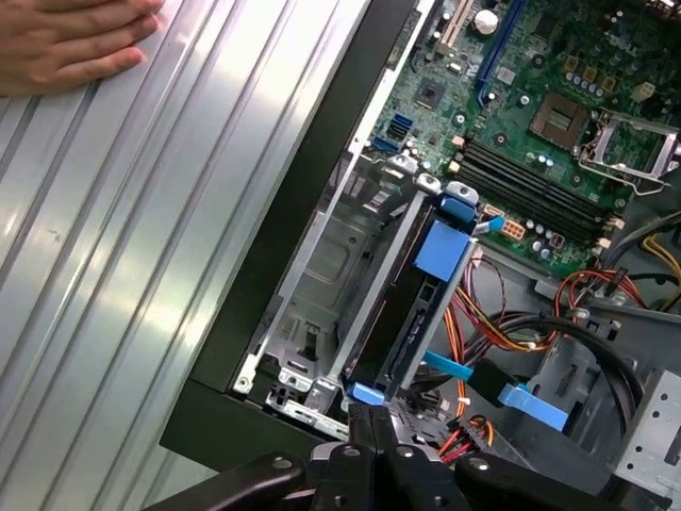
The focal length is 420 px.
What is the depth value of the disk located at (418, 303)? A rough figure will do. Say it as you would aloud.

twenty-two centimetres

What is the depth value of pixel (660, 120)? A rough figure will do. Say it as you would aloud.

thirty-six centimetres

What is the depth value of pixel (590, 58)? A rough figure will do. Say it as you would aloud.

thirty-six centimetres

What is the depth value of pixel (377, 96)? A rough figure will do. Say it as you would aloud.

twenty centimetres

